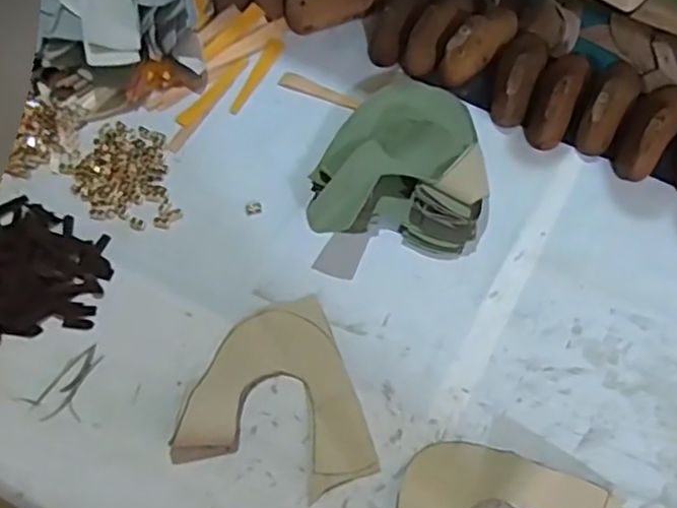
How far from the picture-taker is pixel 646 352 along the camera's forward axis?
60.5 cm

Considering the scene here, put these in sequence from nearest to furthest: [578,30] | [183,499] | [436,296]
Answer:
[183,499]
[436,296]
[578,30]

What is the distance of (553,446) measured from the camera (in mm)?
567

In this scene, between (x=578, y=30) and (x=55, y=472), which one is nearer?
(x=55, y=472)

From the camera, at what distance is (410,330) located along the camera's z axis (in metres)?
0.641

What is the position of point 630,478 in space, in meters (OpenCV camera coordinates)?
(0.252, 0.193, 0.549)

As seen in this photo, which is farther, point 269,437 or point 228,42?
point 228,42

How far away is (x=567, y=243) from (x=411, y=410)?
235mm

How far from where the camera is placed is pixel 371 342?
2.089 feet

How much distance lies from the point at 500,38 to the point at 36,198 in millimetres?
548

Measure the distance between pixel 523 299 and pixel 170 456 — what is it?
35.6 cm

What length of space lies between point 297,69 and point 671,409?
55.7 centimetres

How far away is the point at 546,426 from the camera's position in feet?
1.892

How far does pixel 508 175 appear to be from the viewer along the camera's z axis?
2.310 ft

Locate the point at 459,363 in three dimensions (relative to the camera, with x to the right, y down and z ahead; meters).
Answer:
(0.115, 0.103, 0.619)

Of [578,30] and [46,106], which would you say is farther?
[578,30]

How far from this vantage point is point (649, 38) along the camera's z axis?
967 millimetres

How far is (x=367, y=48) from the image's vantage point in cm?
82.3

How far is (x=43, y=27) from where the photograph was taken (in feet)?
2.578

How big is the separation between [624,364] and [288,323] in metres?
0.321

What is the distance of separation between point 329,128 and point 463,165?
0.177 metres

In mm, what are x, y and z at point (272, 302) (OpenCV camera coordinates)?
(-62, 48, 666)

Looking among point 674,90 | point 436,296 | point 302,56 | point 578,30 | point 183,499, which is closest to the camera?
point 183,499
